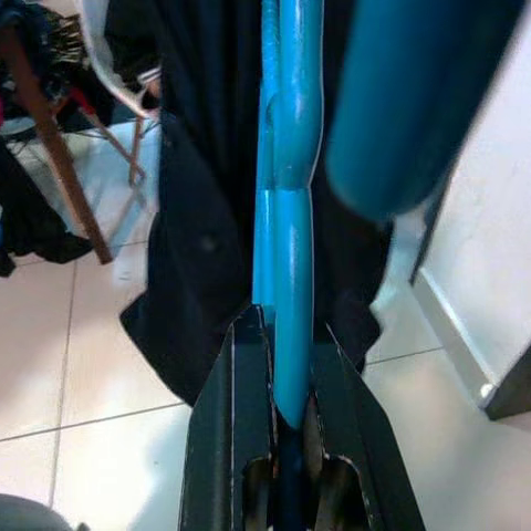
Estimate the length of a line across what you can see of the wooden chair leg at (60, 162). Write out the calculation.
Actual size ≈ 56.7 cm
Edges: (2, 30), (105, 262)
Apparent size = √((105 - 2)² + (262 - 30)²) = 254 px
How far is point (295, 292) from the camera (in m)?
0.073
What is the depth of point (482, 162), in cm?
76.9
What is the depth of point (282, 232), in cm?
7.5
